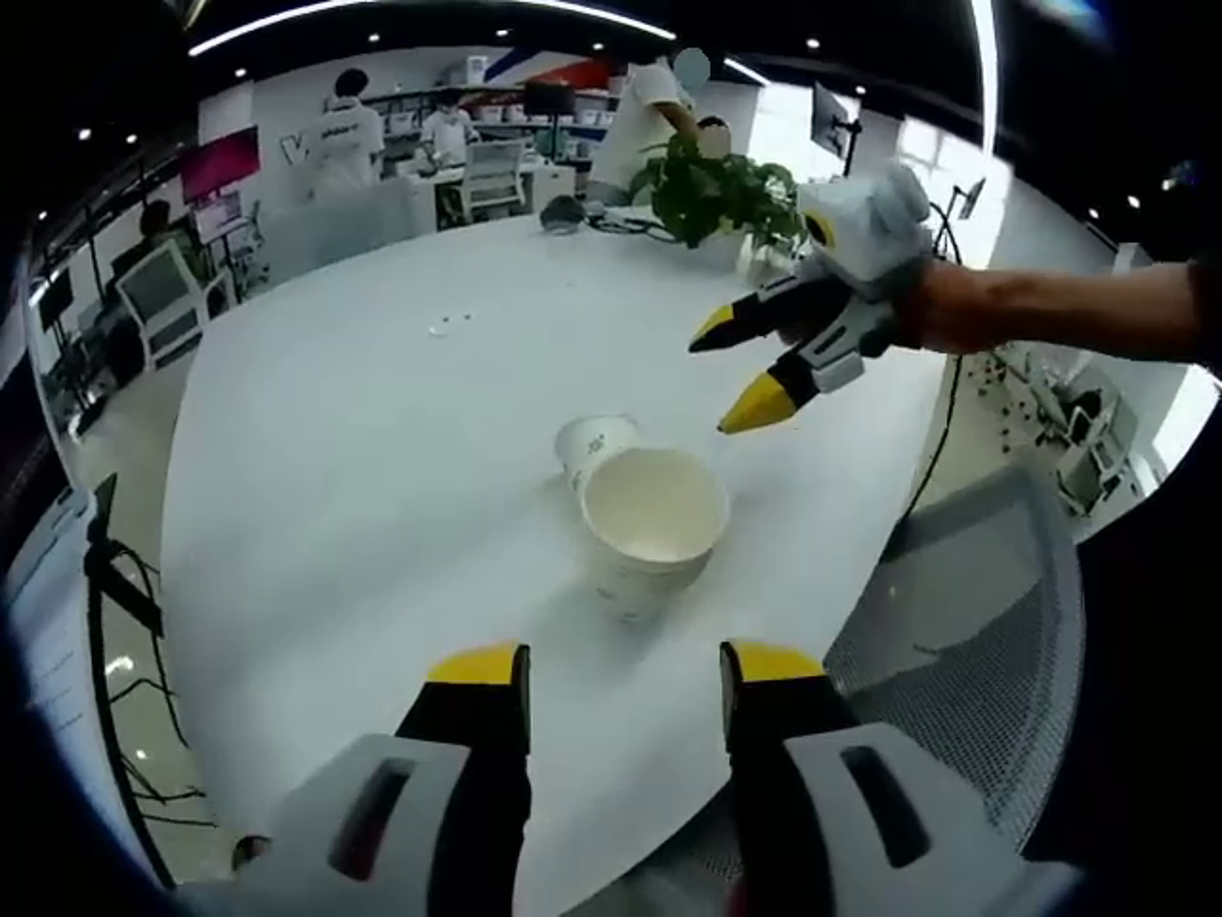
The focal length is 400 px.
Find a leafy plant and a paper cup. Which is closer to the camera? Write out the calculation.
Leafy plant: at (707, 195), depth ≈ 64.1 cm
Paper cup: at (655, 507), depth ≈ 21.3 cm
Depths: 21.3 < 64.1
Closer to the camera: paper cup
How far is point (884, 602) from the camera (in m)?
0.325
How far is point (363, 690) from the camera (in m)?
0.197
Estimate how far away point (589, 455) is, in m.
0.293
